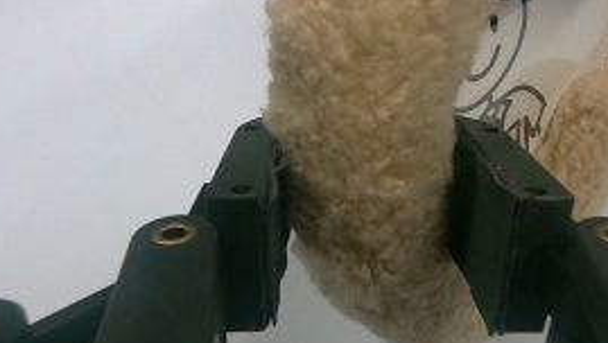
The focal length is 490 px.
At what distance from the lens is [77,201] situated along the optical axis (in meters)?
0.190

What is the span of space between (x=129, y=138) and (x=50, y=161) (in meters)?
0.032

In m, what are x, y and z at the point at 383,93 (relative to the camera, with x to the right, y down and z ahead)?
(0.013, -0.012, 0.078)

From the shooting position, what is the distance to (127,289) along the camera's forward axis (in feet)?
0.210

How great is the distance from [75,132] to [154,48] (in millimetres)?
60

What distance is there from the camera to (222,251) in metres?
0.079

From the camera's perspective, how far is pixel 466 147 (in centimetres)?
8.9

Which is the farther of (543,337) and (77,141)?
(77,141)

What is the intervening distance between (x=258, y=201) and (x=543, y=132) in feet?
0.338

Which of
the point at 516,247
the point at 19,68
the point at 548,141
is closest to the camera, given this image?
the point at 516,247

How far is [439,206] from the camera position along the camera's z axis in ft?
0.290

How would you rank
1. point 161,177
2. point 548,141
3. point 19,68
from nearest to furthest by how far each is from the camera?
point 548,141 < point 161,177 < point 19,68

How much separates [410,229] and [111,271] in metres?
0.120

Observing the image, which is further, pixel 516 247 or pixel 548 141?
pixel 548 141

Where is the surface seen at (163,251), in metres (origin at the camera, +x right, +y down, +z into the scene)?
(-0.020, 0.011, 0.071)

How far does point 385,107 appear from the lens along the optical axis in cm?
7.8

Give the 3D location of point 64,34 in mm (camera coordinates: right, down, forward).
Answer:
(-123, -71, 262)

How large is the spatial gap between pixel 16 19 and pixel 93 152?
12.4 cm

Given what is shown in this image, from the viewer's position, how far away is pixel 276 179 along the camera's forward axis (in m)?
0.087

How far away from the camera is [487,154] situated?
86 millimetres

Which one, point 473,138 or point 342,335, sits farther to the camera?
point 342,335

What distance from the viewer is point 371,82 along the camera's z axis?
0.077 metres
